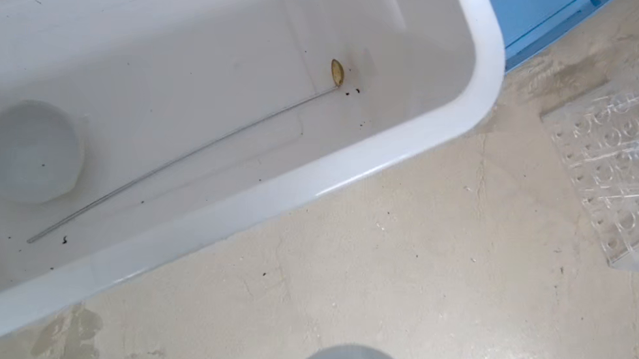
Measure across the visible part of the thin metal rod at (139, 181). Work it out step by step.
Actual size: about 22.4 cm
Edge pixels: (32, 236), (318, 92)
Apparent size = sqrt((318 - 32)^2 + (236 - 92)^2) = 320 px
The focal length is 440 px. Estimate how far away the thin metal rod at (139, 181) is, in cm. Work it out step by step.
Depth = focal length * actual size / apparent size = 440 * 22.4 / 320 = 30.8 cm
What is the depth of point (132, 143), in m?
0.321
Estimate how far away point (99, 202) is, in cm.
31.4
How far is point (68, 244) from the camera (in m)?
0.311
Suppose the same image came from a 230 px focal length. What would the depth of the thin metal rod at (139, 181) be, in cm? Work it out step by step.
Depth = focal length * actual size / apparent size = 230 * 22.4 / 320 = 16.1 cm
